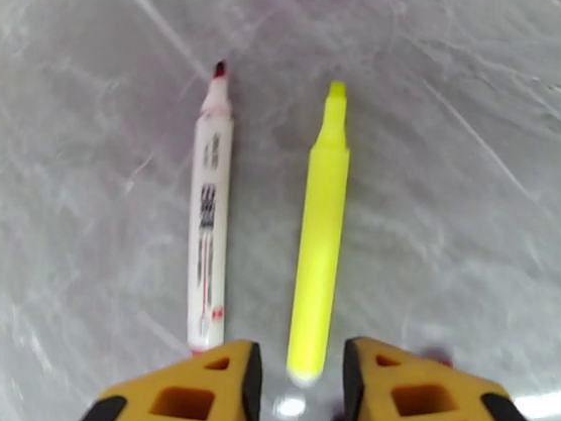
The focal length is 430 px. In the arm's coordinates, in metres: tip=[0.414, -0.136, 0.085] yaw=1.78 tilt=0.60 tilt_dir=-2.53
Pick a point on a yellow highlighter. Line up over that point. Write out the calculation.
Yellow highlighter: pixel (320, 232)
Spot straight below the gripper: (360, 279)
Error right in the image ≈ -0.014 m
Error up in the image ≈ 0.020 m
Image right, in the arm's axes = (cos(yaw), sin(yaw)) = (cos(1.78), sin(1.78)) = (-0.208, 0.978)
Image up, in the arm's axes = (-sin(yaw), cos(yaw)) = (-0.978, -0.208)
Move = error right × image right + error up × image up = -0.014 × (-0.208, 0.978) + 0.020 × (-0.978, -0.208) = (-0.017, -0.018) m
Target = tip + move = (0.414, -0.136) + (-0.017, -0.018) = (0.397, -0.154) m
Distance to move = √((-0.017)² + (-0.018)²) = 0.025 m
Lined up to begin with (within 0.02 m)? 0.025 ≥ 0.02, so no
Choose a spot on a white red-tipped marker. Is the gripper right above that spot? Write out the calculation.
White red-tipped marker: pixel (211, 222)
Spot straight below the gripper: (360, 279)
Error right in the image ≈ -0.062 m
Error up in the image ≈ 0.022 m
Image right, in the arm's axes = (cos(yaw), sin(yaw)) = (cos(1.78), sin(1.78)) = (-0.208, 0.978)
Image up, in the arm's axes = (-sin(yaw), cos(yaw)) = (-0.978, -0.208)
Move = error right × image right + error up × image up = -0.062 × (-0.208, 0.978) + 0.022 × (-0.978, -0.208) = (-0.009, -0.065) m
Target = tip + move = (0.414, -0.136) + (-0.009, -0.065) = (0.405, -0.201) m
Distance to move = √((-0.009)² + (-0.065)²) = 0.066 m
Lined up (within 0.02 m)? 0.066 ≥ 0.02, so no
